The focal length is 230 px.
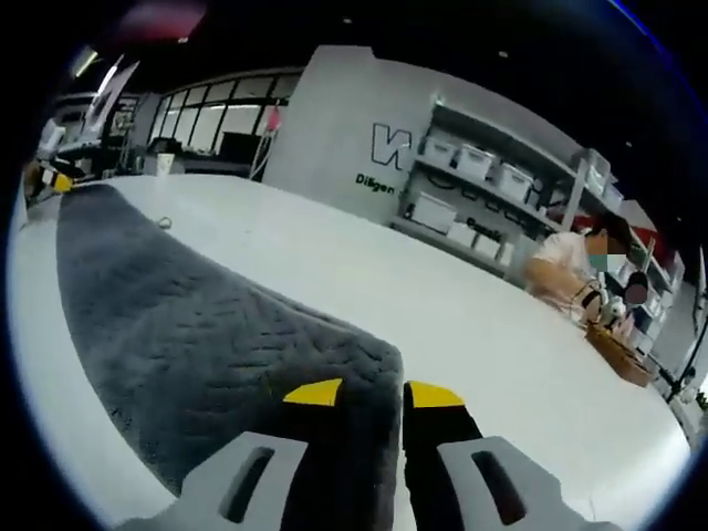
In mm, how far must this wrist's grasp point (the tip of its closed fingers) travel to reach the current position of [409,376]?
60

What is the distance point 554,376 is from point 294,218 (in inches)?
23.49

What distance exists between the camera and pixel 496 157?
2037mm

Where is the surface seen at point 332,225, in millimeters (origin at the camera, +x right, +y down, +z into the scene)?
(-91, -128, 588)

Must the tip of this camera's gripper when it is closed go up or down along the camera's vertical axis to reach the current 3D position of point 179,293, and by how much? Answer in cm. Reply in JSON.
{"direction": "up", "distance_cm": 4.0}

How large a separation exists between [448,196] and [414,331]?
2419 millimetres

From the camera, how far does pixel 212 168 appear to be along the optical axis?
1907 millimetres

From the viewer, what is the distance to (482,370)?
215mm

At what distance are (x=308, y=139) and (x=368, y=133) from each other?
28.95 inches

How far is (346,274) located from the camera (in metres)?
0.326

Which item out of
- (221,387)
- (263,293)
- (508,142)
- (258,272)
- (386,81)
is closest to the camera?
(221,387)

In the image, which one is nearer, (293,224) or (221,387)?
(221,387)

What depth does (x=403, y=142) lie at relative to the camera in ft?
7.456

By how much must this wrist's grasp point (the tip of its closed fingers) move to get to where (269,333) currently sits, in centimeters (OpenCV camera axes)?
(-8.4, -1.2, 3.1)

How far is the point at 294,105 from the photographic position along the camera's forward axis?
7.398 ft

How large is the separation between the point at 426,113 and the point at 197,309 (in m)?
2.791

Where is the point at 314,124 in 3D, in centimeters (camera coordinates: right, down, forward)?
(-63.7, -180.5, 233.8)

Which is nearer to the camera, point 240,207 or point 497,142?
point 240,207

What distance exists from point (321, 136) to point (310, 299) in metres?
2.765

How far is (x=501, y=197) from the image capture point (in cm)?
161.9

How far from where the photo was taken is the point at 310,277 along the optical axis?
281mm

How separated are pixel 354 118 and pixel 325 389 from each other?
2.868 meters

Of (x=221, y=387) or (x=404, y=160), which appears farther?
(x=404, y=160)

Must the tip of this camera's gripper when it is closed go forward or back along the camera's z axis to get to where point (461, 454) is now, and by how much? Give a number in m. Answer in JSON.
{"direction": "back", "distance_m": 0.077}

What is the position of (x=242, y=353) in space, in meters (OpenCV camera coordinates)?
(-0.081, 0.051, 0.130)

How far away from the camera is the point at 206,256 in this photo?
0.226m

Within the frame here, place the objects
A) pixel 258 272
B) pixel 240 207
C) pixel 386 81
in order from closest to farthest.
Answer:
pixel 258 272
pixel 240 207
pixel 386 81
